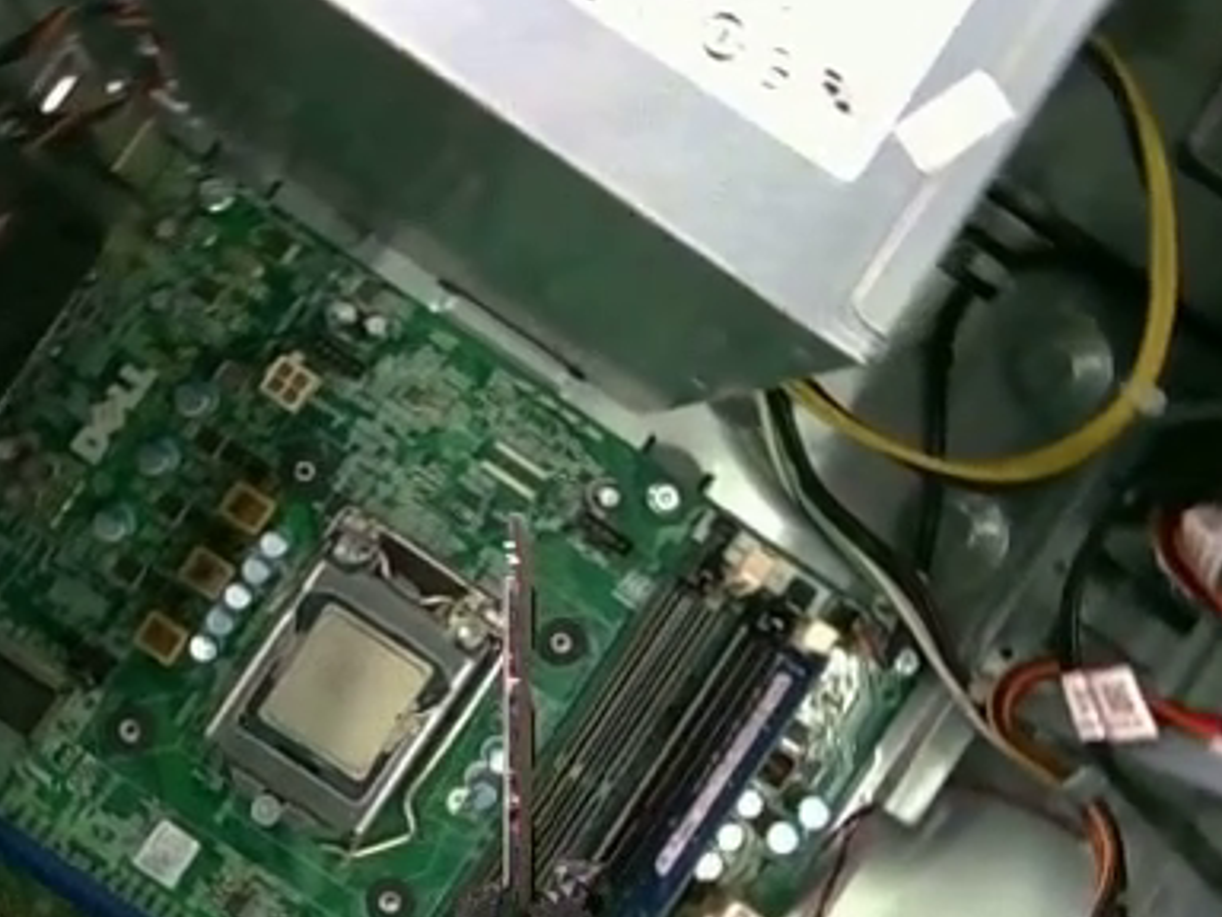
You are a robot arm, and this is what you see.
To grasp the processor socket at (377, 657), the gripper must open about 0.048 meters.
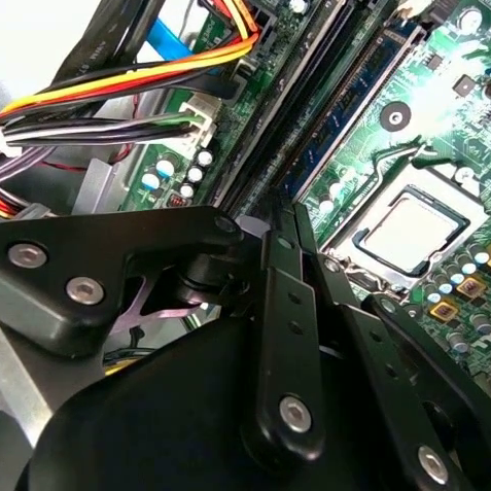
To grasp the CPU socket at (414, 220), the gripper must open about 0.056 meters.
